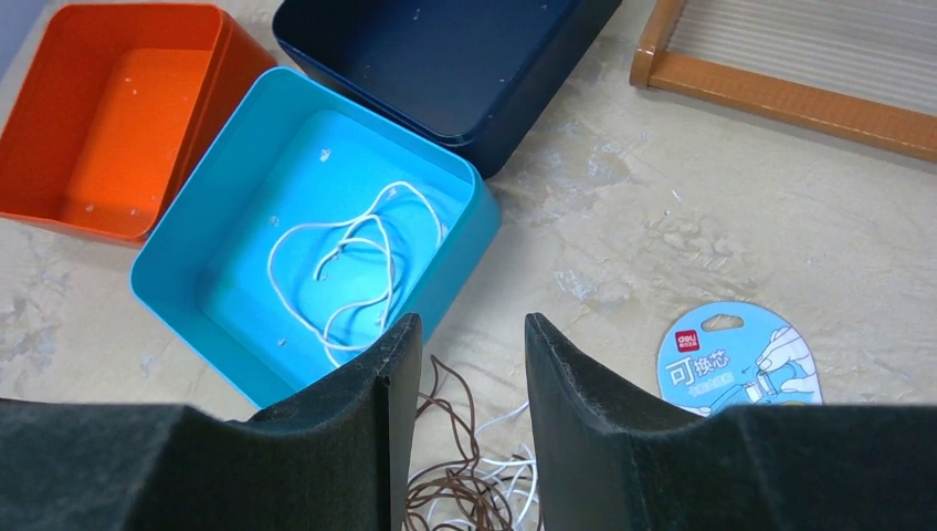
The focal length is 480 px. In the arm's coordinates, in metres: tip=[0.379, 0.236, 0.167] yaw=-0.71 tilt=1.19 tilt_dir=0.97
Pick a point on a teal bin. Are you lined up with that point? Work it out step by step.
Teal bin: at (307, 154)
Spot straight below the gripper: (539, 364)
Gap right in the picture ~ -0.170 m
Gap up in the picture ~ 0.161 m
Picture right, in the arm's axes = (cos(yaw), sin(yaw)) = (cos(-0.71), sin(-0.71)) = (0.758, -0.652)
Picture up, in the arm's axes = (-sin(yaw), cos(yaw)) = (0.652, 0.758)
Move = gap right * picture right + gap up * picture up = -0.170 * (0.758, -0.652) + 0.161 * (0.652, 0.758) = (-0.024, 0.233) m
Target = tip + move = (0.379, 0.236) + (-0.024, 0.233) = (0.355, 0.469) m
Distance to move = sqrt((-0.024)**2 + 0.233**2) = 0.234 m
Lined up (within 0.02 m)? 0.234 >= 0.02, so no
